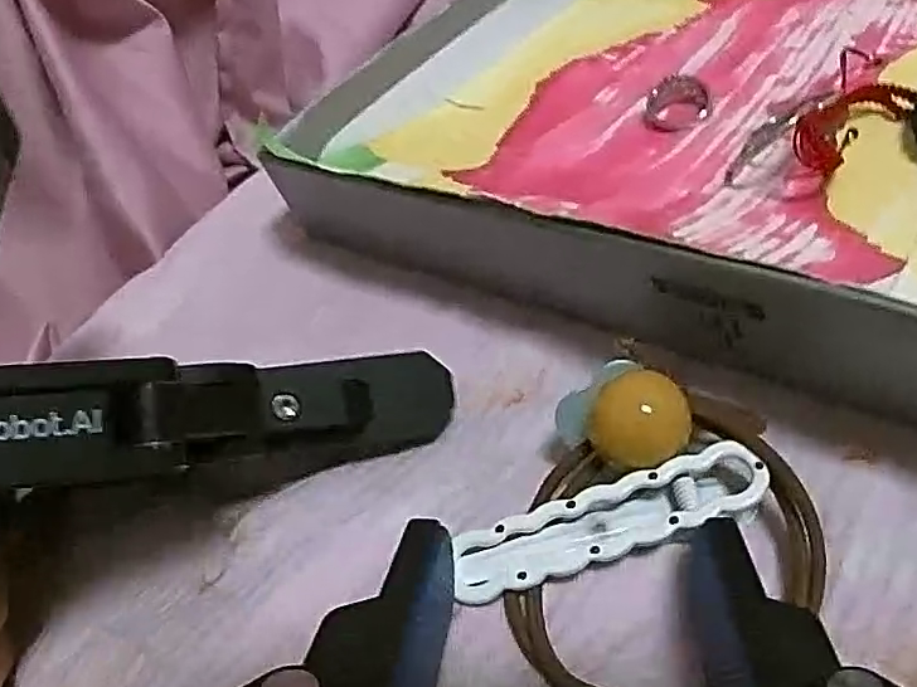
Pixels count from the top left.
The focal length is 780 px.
Can you tell me if the yellow bead is too wide for a gripper that opens to 2 in? (yes/no)
=> No
With the wrist camera held in place, toward which side should the yellow bead be moved to centre it horizontally in the image?
=> Left
